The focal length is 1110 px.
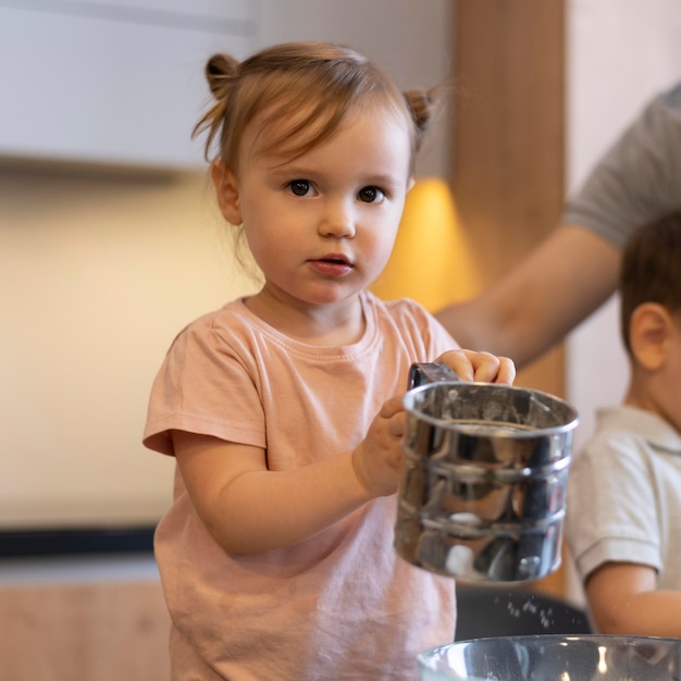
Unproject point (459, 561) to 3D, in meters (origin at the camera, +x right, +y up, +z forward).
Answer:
(0.05, -0.09, 0.47)

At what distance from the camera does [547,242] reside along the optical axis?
1438mm

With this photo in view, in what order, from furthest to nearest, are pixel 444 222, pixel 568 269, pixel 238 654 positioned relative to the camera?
pixel 444 222
pixel 568 269
pixel 238 654

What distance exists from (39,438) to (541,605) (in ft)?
4.52

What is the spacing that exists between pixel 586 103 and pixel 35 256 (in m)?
1.12

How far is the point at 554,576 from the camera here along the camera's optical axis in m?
1.88

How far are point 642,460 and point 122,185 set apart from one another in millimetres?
1521

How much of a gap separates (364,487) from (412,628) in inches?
6.8

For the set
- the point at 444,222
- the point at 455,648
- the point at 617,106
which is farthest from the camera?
the point at 444,222

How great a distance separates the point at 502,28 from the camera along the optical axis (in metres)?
2.05

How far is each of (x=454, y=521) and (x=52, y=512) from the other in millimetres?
1865

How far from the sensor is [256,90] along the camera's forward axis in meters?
0.72

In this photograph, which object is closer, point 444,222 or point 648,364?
point 648,364

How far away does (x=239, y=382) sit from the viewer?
0.70 m

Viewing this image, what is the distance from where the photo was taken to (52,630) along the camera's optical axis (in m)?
1.91

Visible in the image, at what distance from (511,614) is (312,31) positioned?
1.28 m

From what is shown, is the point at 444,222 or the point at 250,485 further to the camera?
the point at 444,222

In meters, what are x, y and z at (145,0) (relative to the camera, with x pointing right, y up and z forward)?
(-0.34, 0.59, 1.93)

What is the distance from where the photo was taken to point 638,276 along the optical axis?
1146 millimetres

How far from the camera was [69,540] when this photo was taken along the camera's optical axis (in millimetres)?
1947

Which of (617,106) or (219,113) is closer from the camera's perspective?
(219,113)

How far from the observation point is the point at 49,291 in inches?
88.7

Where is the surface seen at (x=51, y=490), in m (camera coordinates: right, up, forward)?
(-0.59, -0.30, 2.24)
